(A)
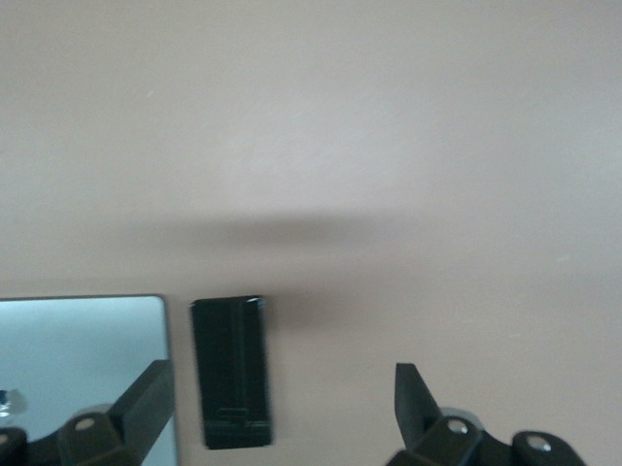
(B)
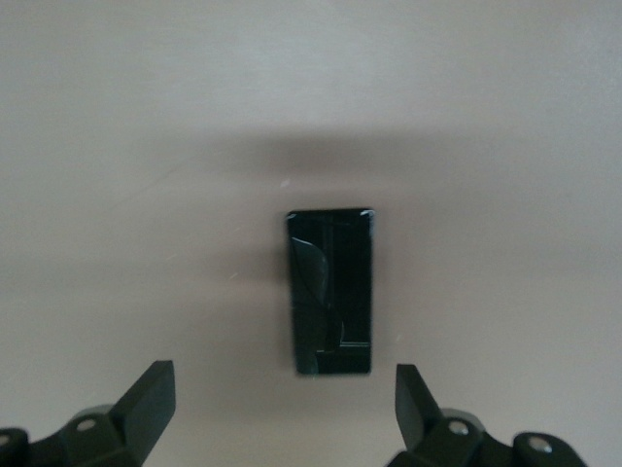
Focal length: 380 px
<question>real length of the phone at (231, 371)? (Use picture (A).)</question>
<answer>End to end, the phone at (231, 371) spans about 6.2in.</answer>
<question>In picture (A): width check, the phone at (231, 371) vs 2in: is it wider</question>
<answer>yes</answer>
